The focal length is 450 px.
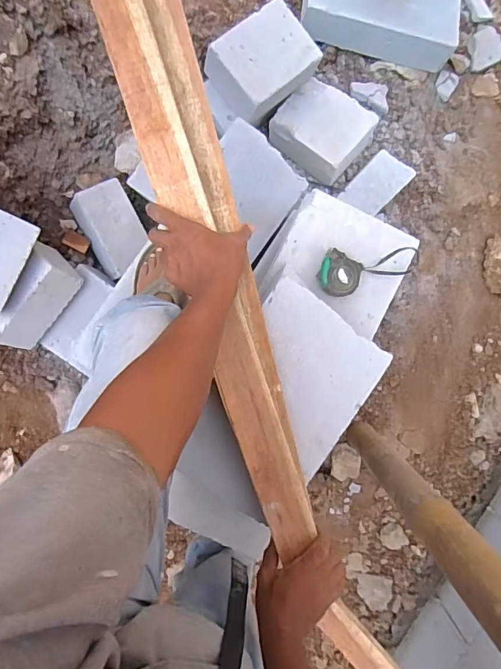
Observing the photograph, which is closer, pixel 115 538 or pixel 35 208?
pixel 115 538

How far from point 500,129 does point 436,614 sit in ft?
4.195

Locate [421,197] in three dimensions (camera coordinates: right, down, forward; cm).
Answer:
(44.8, -36.0, 115.7)

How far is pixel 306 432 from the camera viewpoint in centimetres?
64.8

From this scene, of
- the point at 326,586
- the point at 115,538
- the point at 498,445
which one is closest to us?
the point at 115,538

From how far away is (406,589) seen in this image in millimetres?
1283

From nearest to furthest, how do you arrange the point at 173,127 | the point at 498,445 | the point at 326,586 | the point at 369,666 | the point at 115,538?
1. the point at 115,538
2. the point at 173,127
3. the point at 326,586
4. the point at 369,666
5. the point at 498,445

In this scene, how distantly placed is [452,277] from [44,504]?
116.3 centimetres

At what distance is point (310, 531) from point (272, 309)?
0.294m

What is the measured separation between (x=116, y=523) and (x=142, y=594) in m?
0.258

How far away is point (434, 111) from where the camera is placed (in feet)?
3.886

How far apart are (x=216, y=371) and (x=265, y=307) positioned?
126 millimetres

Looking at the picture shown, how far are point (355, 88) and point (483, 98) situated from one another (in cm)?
36.6

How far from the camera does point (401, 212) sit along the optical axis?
1139mm

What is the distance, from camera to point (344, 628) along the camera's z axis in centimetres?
87.0

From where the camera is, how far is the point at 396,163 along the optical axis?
3.463 feet

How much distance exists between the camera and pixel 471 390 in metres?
1.253

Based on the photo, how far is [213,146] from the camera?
564mm

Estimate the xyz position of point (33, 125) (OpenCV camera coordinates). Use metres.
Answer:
(-0.434, -0.419, 0.887)

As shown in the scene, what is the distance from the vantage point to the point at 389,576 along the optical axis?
129.3 centimetres

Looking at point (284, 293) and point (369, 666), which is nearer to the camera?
point (284, 293)

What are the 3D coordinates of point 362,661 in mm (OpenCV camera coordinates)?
(208, 603, 865)
